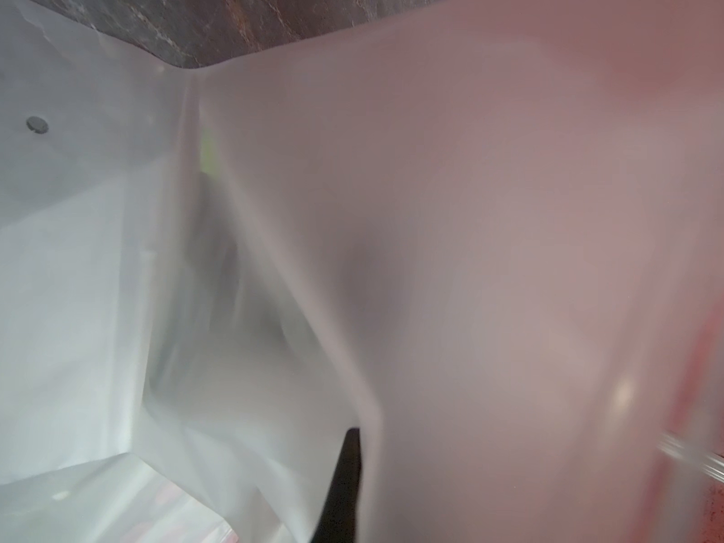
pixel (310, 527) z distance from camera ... 18.8 centimetres.
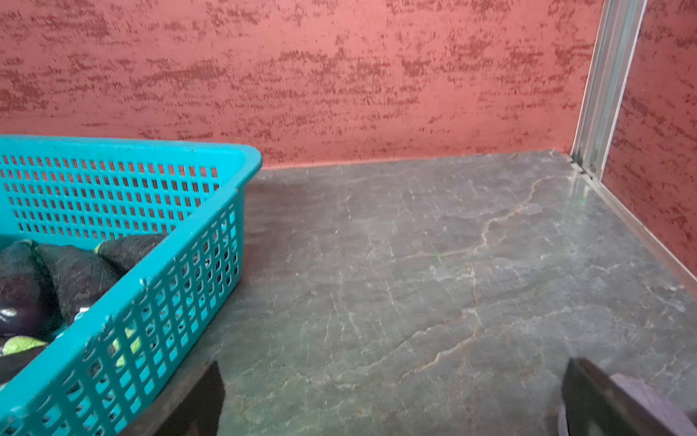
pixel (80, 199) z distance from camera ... 38.4 centimetres.
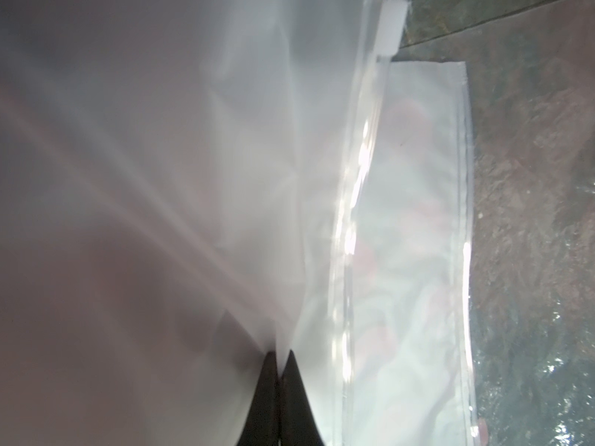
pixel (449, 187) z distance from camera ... 11.9 centimetres.
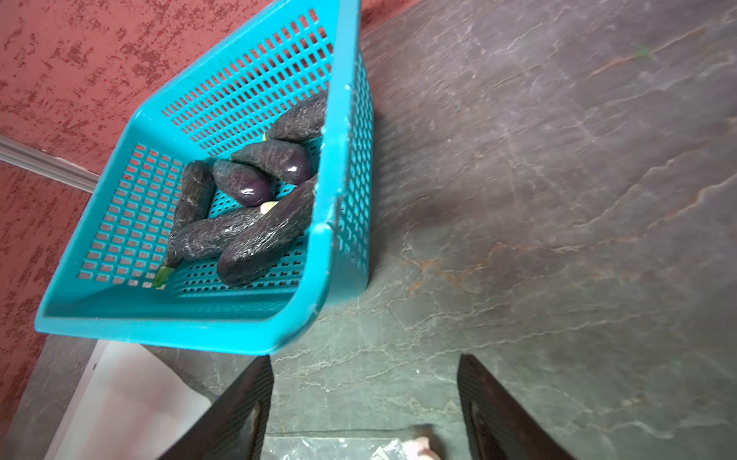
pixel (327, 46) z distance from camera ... 24.6 centimetres.
